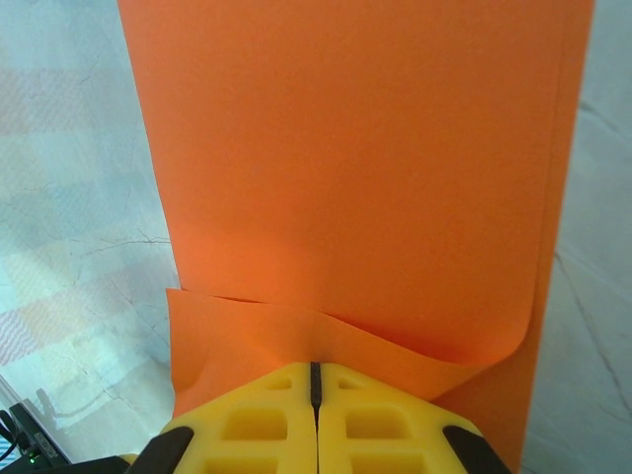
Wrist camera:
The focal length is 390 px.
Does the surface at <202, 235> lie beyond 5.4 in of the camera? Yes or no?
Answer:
No
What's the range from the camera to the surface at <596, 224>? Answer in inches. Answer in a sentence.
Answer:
Measured from the camera, the surface at <596, 224> is 2.0 in away.
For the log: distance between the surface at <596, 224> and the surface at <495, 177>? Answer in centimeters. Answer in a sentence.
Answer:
The actual distance between the surface at <596, 224> and the surface at <495, 177> is close to 1.4 cm.
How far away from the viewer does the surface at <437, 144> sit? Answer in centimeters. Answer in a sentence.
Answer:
The z-distance from the camera to the surface at <437, 144> is 5.9 cm.
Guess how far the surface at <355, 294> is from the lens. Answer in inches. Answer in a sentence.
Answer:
Relative to the camera, the surface at <355, 294> sits at a depth of 3.1 in.
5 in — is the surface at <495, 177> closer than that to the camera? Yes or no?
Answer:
Yes
